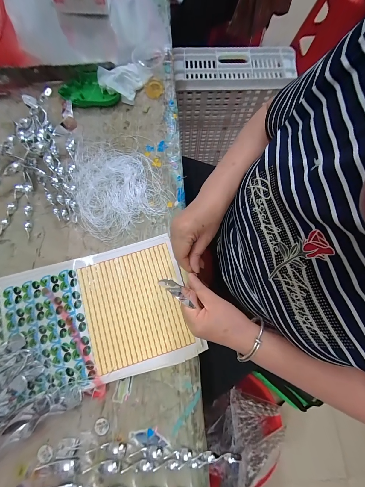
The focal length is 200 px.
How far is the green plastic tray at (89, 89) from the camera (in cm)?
47.2
